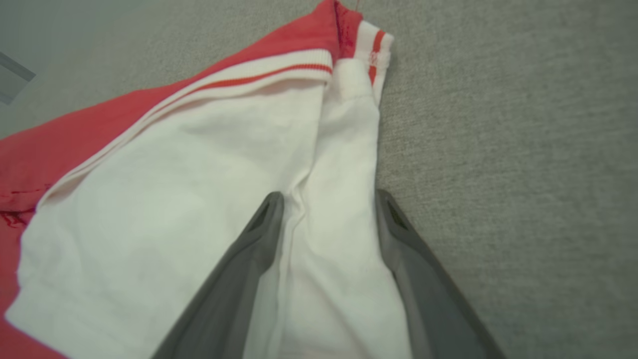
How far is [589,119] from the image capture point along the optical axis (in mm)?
76

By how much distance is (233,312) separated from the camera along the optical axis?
64 mm

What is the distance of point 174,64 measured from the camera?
0.17 m

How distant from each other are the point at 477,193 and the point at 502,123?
0.089 feet

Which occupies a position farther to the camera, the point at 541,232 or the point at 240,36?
the point at 240,36

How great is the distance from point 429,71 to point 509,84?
0.03 m

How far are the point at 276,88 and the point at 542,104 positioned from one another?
9.9cm

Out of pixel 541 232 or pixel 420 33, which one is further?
pixel 420 33

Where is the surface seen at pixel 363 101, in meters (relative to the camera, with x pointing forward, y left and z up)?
(0.100, -0.018, 0.030)

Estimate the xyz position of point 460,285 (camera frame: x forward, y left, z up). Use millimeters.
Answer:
(74, -43, -33)

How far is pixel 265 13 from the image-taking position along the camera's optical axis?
158 mm

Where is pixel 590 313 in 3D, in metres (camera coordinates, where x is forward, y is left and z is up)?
(0.062, -0.073, -0.037)

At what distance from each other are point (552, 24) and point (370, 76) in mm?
72

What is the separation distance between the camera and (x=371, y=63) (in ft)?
0.35

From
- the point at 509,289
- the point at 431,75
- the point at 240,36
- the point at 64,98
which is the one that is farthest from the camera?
the point at 64,98

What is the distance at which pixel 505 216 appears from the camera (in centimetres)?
7.6

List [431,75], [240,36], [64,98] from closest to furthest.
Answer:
[431,75], [240,36], [64,98]

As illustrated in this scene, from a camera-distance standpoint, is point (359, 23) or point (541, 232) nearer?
point (541, 232)

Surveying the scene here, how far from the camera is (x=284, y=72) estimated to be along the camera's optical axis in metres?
0.10

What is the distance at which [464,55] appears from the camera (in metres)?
0.10

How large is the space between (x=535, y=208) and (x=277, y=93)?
101 millimetres

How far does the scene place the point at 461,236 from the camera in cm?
7.9

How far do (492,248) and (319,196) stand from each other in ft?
0.19
